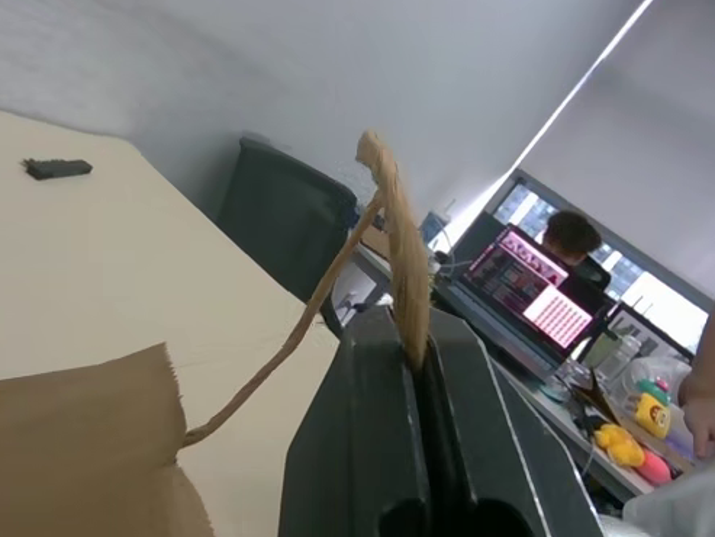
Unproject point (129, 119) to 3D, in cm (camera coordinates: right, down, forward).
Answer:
(-36.6, -23.9, 90.8)

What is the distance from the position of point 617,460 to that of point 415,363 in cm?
122.4

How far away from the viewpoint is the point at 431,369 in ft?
0.23

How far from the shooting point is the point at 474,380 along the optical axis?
0.07 m

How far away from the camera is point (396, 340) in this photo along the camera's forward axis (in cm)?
7.5

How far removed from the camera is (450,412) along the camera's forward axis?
64mm

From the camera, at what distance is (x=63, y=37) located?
732 mm

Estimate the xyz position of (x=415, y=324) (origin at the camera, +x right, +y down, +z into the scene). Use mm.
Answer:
(7, 7, 74)

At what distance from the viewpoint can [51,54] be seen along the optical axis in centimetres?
72.7

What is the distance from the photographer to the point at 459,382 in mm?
68

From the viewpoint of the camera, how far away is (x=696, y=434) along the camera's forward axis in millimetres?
851

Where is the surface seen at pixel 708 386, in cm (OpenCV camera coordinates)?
(52.3, 17.7, 86.4)

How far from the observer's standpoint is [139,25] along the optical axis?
809 mm
